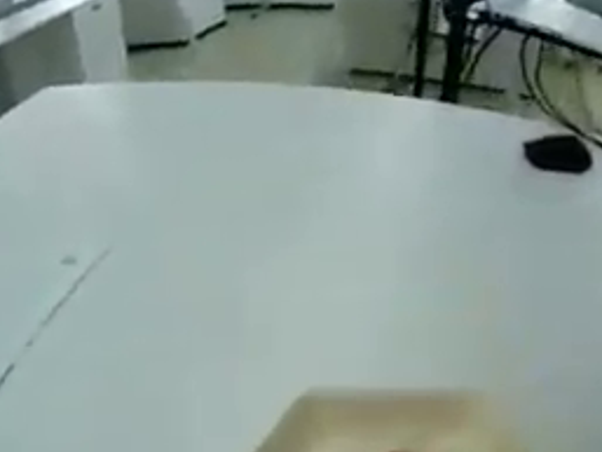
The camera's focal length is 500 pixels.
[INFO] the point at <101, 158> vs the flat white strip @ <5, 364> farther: point at <101, 158>
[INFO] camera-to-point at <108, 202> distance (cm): 57.7
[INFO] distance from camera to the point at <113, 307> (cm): 43.0
